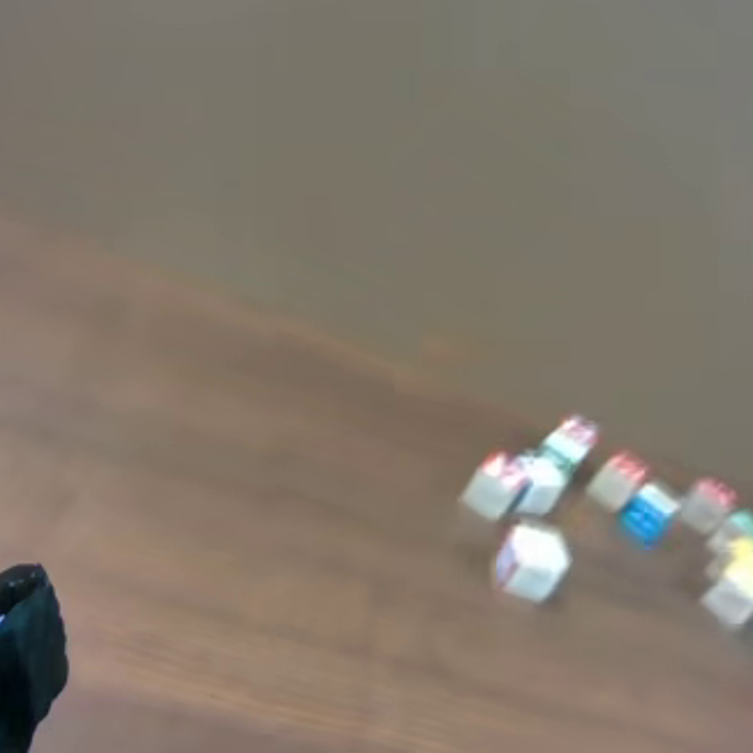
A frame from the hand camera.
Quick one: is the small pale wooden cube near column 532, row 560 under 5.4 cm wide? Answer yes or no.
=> Yes.
